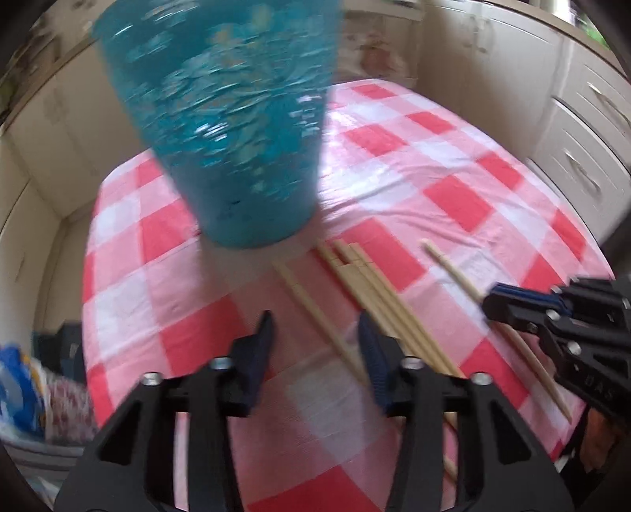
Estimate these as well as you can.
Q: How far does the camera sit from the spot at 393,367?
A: 7.8cm
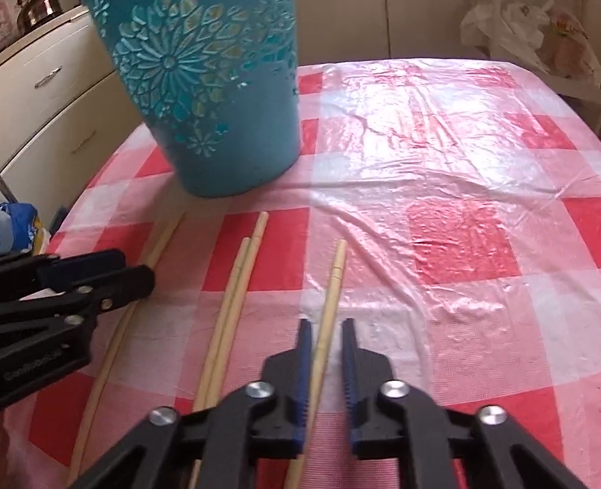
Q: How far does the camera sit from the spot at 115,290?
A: 13.1cm
